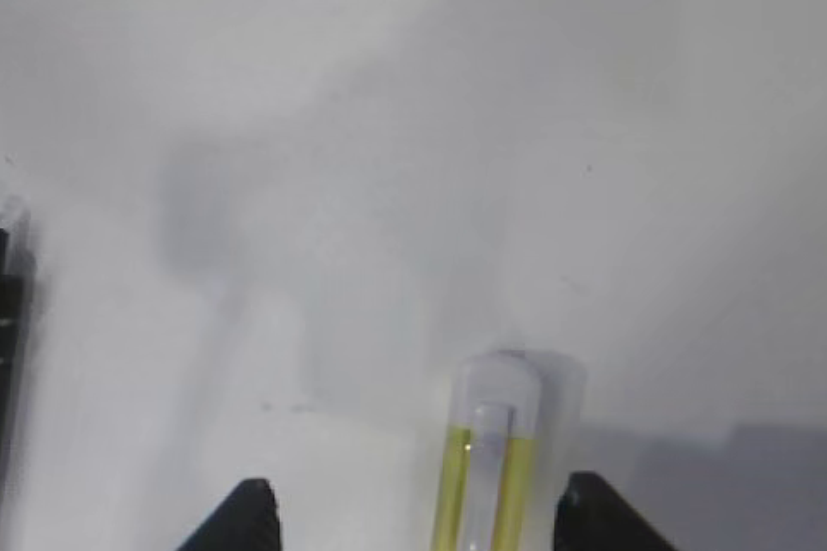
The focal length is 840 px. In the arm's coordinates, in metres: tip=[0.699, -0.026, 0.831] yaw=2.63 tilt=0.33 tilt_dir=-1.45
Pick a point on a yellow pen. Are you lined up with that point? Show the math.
Yellow pen: at (496, 387)
Spot straight below the gripper: (439, 441)
Offset right in the image ≈ 0.009 m
Offset up in the image ≈ 0.010 m
Image right, in the arm's axes = (cos(yaw), sin(yaw)) = (cos(2.63), sin(2.63)) = (-0.872, 0.490)
Image up, in the arm's axes = (-sin(yaw), cos(yaw)) = (-0.490, -0.872)
Move = offset right × image right + offset up × image up = 0.009 × (-0.872, 0.490) + 0.010 × (-0.490, -0.872) = (-0.013, -0.004) m
Target = tip + move = (0.699, -0.026) + (-0.013, -0.004) = (0.686, -0.030) m
Distance to move = √((-0.013)² + (-0.004)²) = 0.014 m
Lined up (within 0.02 m)? 0.014 < 0.02, so yes
